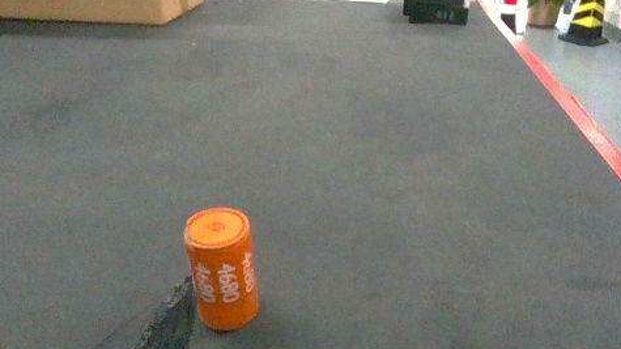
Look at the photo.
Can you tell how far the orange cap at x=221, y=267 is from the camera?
Roughly 35.4 cm.

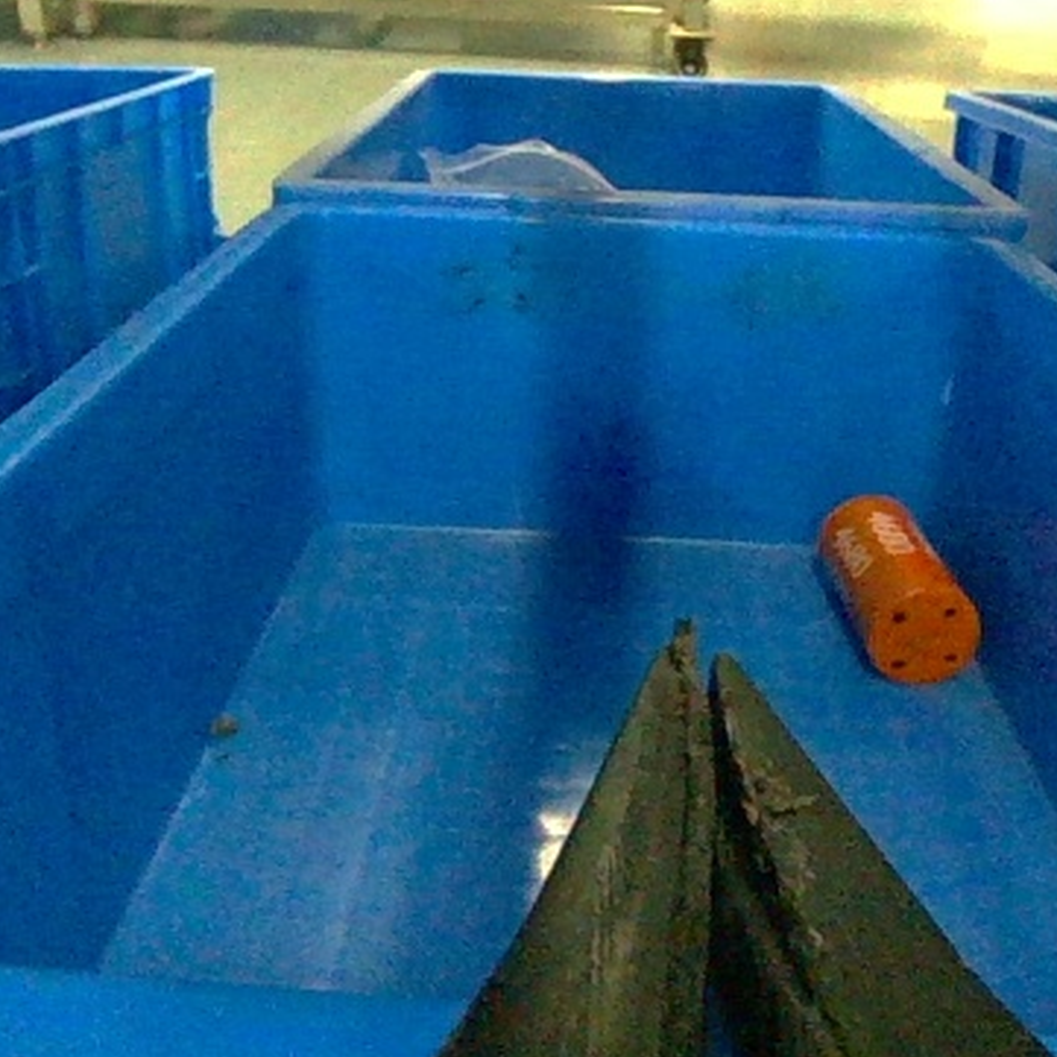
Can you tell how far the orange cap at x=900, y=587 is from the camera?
Roughly 45.0 cm.

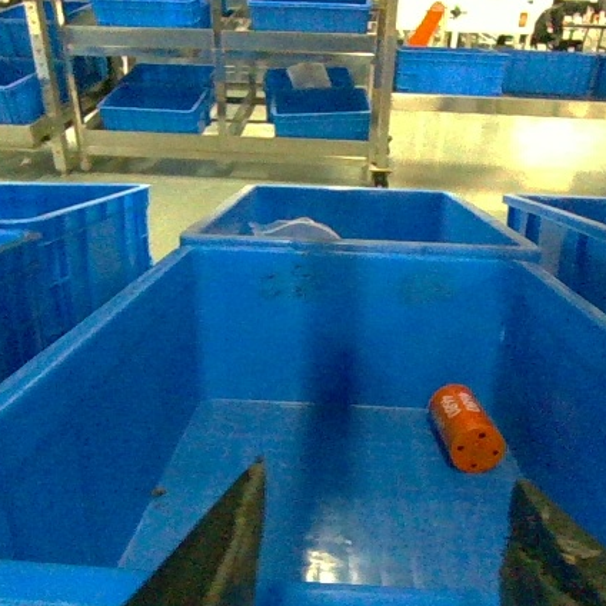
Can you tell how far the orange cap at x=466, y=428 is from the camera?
Roughly 45.8 cm.

